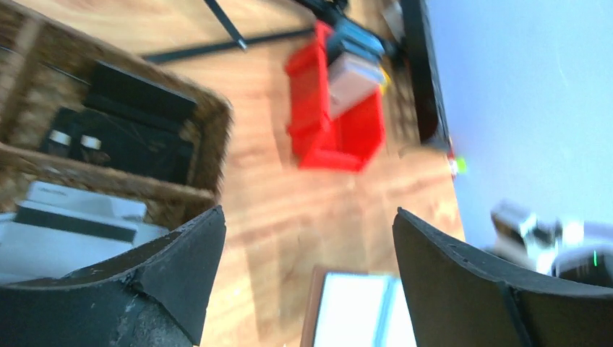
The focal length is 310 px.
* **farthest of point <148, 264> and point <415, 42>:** point <415, 42>
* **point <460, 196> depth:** 78.4 centimeters
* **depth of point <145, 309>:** 7.6 centimeters
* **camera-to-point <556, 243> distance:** 32.2 centimeters
